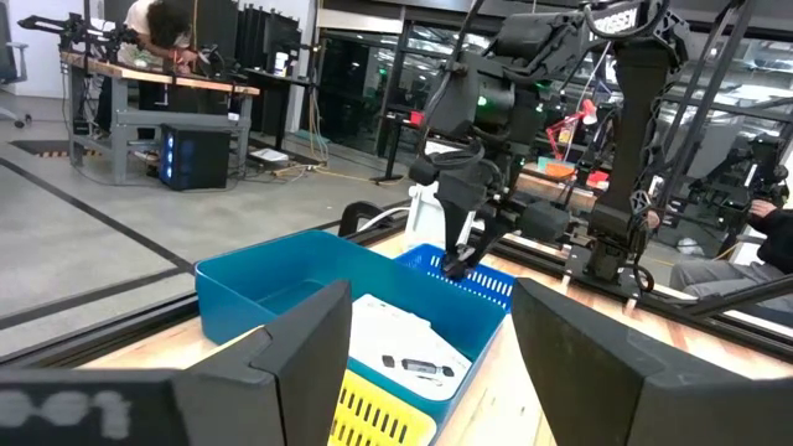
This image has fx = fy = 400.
Measured along the approach axis, the fingertips are short of the blue plastic bin near (254, 280) by 29 centimeters.
Measured along the approach axis, the fingertips are short of the yellow tray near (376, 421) by 11 centimeters.
Relative to where the gripper currently aims, the yellow tray lies 3 centimeters left and 16 centimeters down.
I need to move sideways to line up with the blue plastic bin near (254, 280), and the move is 17 centimeters left.
